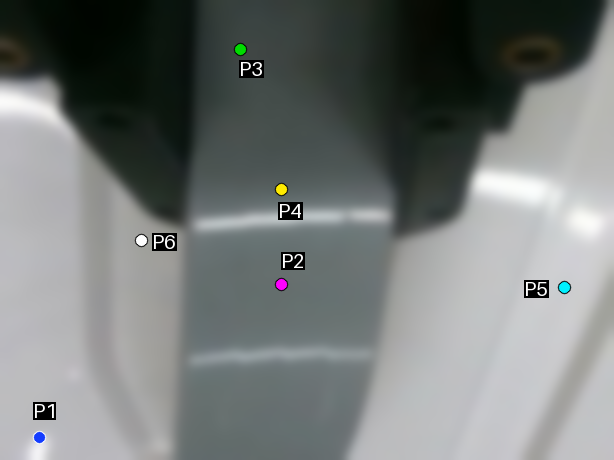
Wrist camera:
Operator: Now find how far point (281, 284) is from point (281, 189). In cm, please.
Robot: approximately 1.4 cm
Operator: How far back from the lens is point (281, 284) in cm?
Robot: approximately 9.9 cm
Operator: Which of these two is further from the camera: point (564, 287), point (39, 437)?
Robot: point (39, 437)
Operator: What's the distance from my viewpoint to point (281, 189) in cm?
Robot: approximately 9.2 cm
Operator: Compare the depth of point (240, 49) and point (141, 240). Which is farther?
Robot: point (141, 240)
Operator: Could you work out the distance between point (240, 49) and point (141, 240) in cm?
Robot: approximately 9.9 cm
